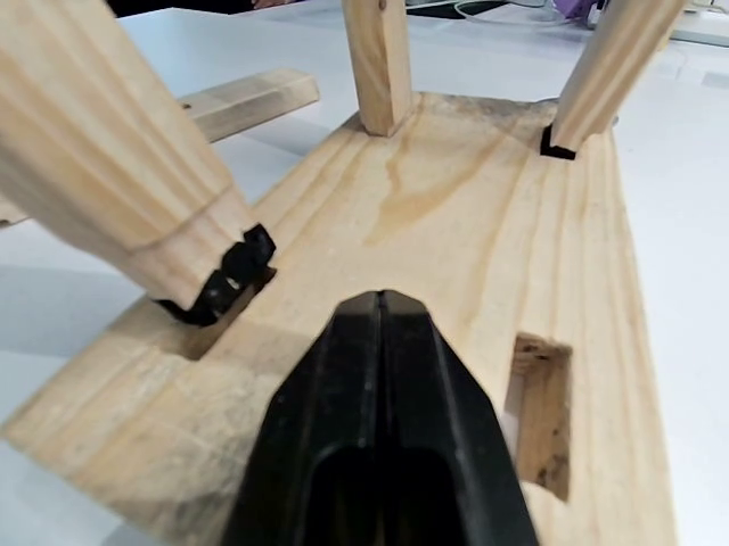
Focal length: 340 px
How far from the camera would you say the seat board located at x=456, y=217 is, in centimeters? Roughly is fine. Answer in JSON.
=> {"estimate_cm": 13}
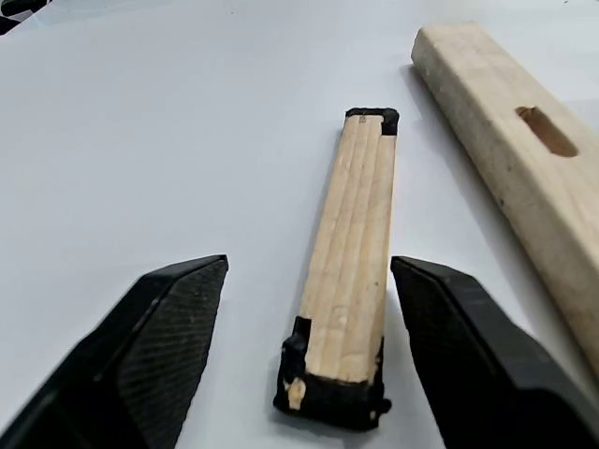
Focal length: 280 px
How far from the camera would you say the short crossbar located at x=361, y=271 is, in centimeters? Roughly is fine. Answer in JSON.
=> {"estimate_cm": 9}
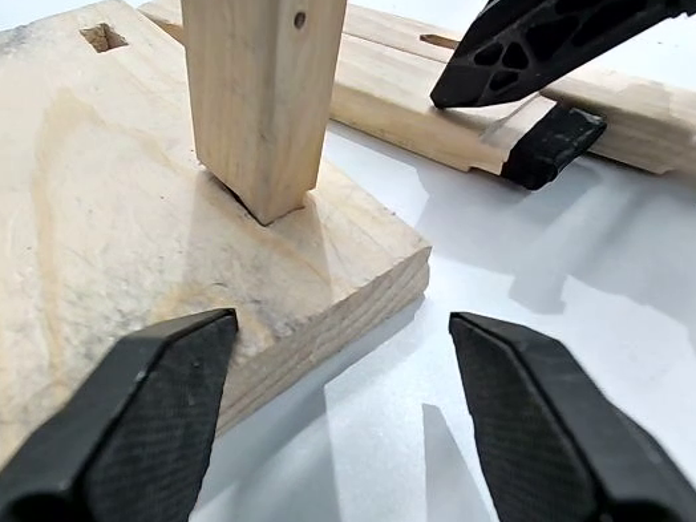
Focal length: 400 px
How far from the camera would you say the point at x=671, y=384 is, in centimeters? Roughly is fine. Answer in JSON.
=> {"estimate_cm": 12}
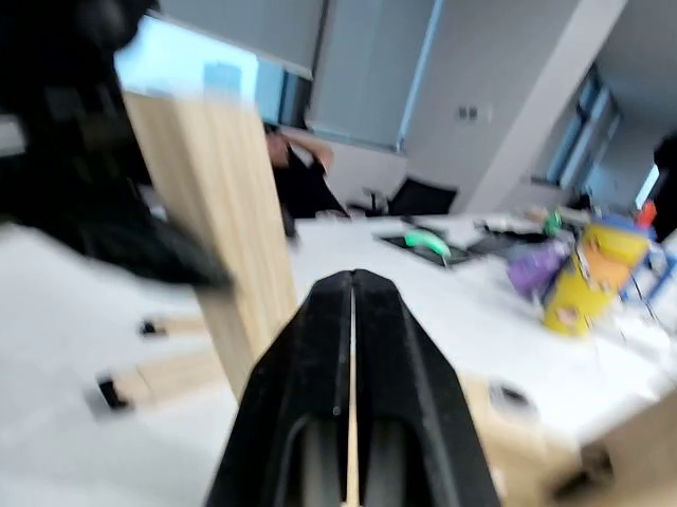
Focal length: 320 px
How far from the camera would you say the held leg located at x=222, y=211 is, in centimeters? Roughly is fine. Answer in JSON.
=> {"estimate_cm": 11}
